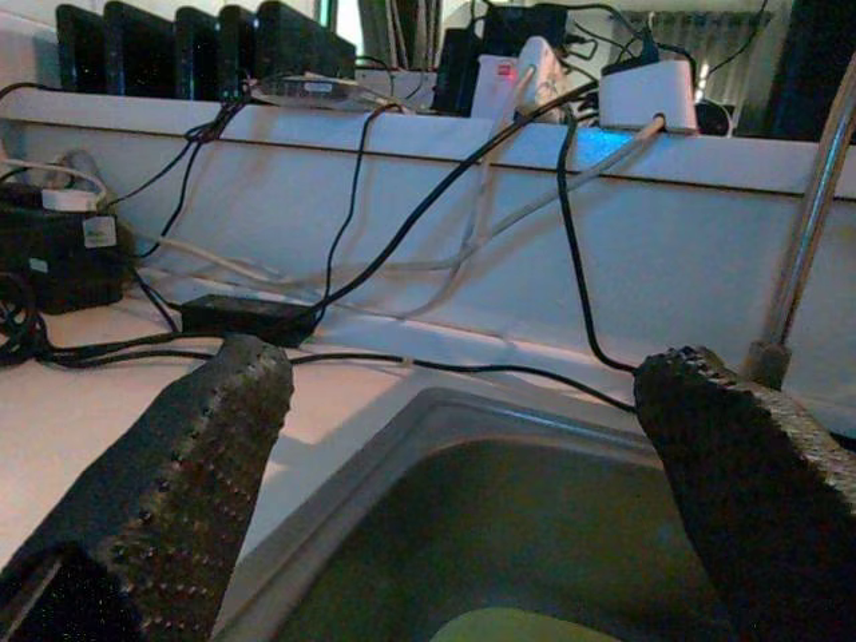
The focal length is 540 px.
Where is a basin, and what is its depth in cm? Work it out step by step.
Pixel: (479, 504)
Edges: (475, 396), (475, 611)
Size in the image = 611 - 396 = 215 px
Real size ≈ 17.2 cm
Depth = focal length × real size / size in the image = 540 × 17.2 / 215 = 43.2 cm
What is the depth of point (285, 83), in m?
0.477
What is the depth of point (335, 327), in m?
0.566
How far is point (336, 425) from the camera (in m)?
0.411
